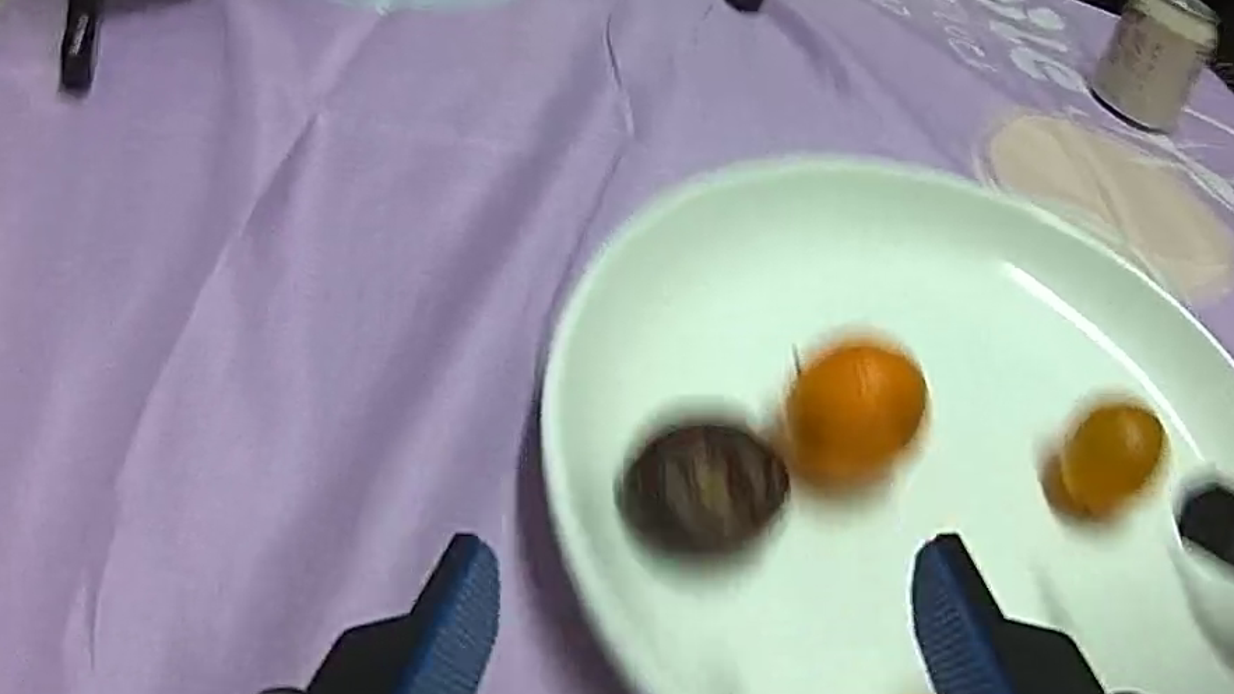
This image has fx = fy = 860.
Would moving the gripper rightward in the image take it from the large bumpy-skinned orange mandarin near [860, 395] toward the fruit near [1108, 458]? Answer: yes
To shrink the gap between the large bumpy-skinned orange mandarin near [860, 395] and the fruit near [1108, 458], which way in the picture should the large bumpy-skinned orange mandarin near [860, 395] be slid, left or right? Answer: right
